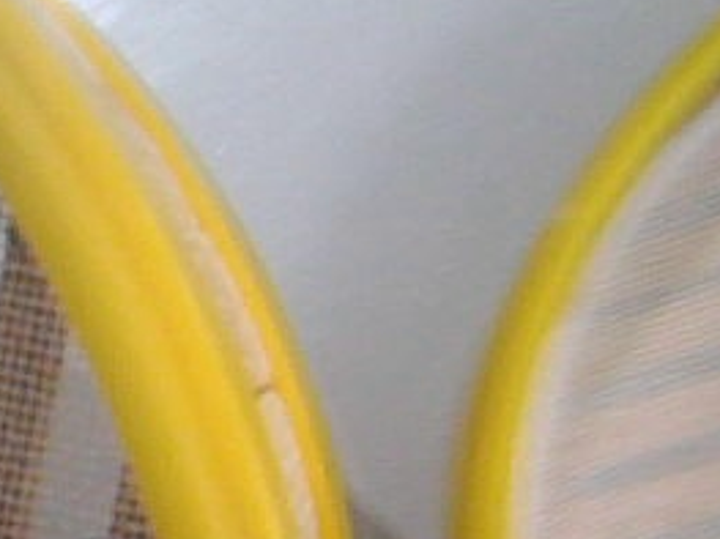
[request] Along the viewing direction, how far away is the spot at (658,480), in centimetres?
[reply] Approximately 23.0 centimetres.
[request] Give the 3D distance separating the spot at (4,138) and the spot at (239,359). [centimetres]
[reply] Approximately 2.3 centimetres.
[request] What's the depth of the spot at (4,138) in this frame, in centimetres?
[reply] Approximately 9.3 centimetres.
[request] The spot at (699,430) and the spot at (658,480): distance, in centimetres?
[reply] Approximately 1.1 centimetres.
